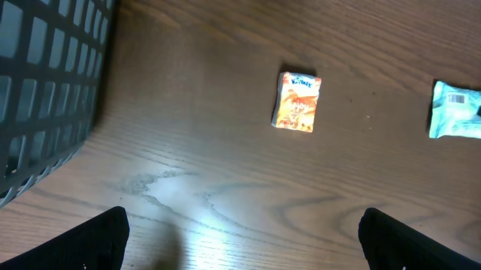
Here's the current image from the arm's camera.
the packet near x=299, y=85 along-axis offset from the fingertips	23.5 centimetres
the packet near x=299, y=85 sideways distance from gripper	7.3 centimetres to the right
